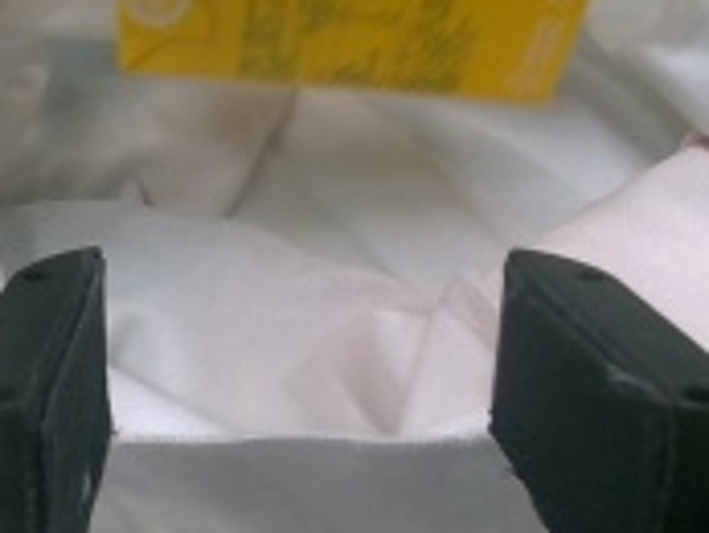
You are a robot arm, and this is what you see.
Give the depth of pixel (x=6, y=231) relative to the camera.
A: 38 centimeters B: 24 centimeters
B
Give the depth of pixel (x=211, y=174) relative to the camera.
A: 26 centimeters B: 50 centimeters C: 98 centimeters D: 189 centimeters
A
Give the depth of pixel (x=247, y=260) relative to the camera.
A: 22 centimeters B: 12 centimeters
A
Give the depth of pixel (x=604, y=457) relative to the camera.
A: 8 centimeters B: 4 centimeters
A
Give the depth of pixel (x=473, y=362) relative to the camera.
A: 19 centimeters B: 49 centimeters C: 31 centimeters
A
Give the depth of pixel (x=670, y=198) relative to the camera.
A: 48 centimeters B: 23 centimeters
B
